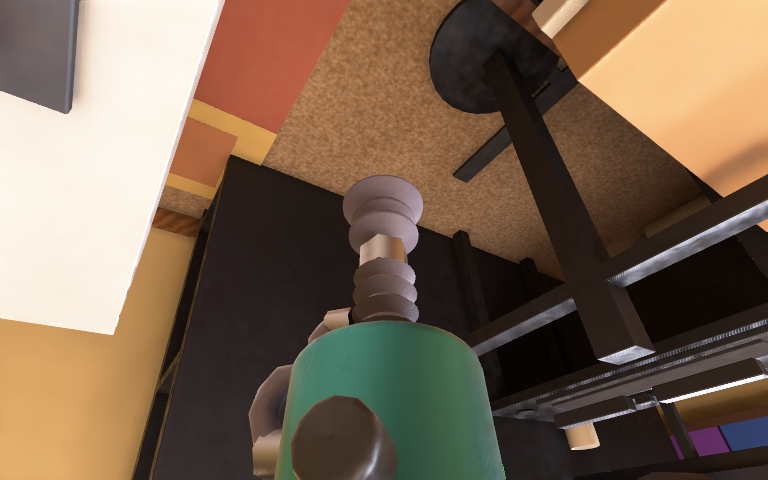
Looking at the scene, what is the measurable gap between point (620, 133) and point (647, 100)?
3.426ft

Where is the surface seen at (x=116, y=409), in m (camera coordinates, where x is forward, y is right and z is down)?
(1.108, -0.741, 0.470)

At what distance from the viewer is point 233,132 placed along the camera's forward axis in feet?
4.059

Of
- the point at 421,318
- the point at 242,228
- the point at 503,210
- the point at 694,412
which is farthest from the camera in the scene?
the point at 694,412

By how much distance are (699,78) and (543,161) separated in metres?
0.359

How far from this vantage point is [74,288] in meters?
0.621

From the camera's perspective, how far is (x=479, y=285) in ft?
5.197

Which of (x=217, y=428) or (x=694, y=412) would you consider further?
(x=694, y=412)

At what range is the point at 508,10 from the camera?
0.735 meters

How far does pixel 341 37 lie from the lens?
103.3 cm

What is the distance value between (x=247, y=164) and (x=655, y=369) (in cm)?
129.9

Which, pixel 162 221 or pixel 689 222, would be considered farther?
pixel 162 221

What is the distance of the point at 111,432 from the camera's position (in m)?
1.076

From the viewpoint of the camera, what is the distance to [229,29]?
0.994 metres

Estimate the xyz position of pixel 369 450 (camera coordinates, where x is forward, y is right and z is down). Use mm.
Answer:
(47, -2, 25)

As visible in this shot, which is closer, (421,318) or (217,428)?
(217,428)

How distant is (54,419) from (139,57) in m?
1.120

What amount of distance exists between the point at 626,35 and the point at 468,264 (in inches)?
49.78

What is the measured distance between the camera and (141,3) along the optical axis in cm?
30.7

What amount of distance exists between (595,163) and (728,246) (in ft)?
1.606

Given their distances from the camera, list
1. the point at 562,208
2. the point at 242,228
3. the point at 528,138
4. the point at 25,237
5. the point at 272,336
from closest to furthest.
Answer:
the point at 25,237
the point at 562,208
the point at 528,138
the point at 272,336
the point at 242,228

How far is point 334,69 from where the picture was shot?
1.102m

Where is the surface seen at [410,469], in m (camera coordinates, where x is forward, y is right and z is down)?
(0.055, 0.004, 0.031)
